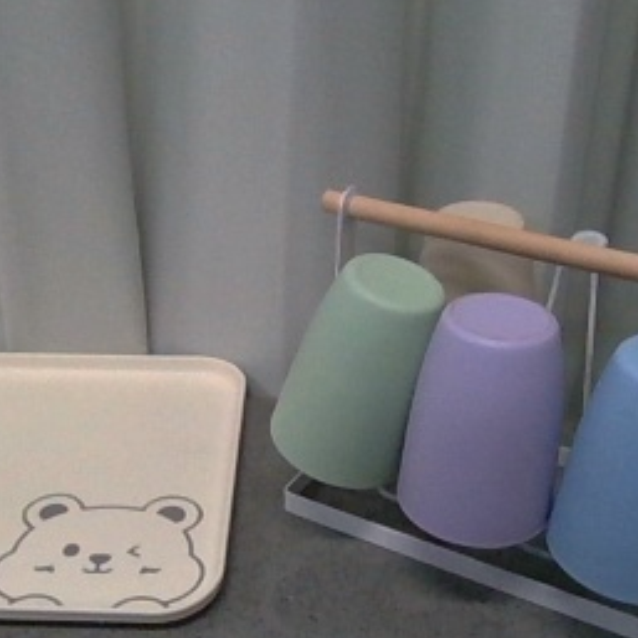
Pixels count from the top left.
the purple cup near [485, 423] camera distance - 0.445 metres
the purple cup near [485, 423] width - 0.067 metres
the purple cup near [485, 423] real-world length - 0.121 metres
